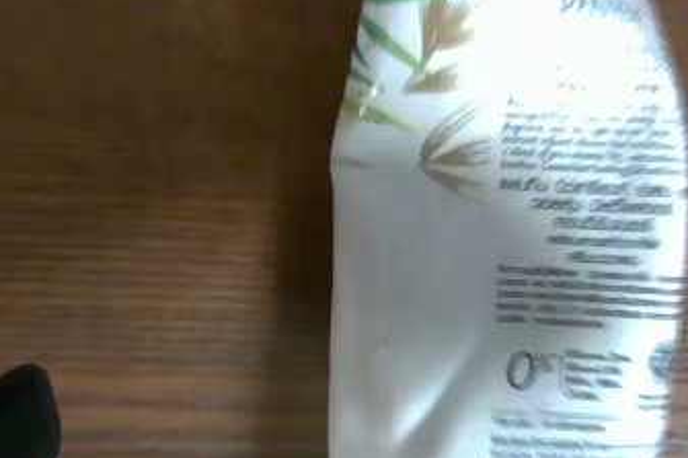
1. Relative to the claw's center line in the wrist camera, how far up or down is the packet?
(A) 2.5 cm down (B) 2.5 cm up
B
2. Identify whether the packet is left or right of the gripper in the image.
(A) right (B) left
A
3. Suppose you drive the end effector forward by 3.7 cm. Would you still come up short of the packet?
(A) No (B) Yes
A
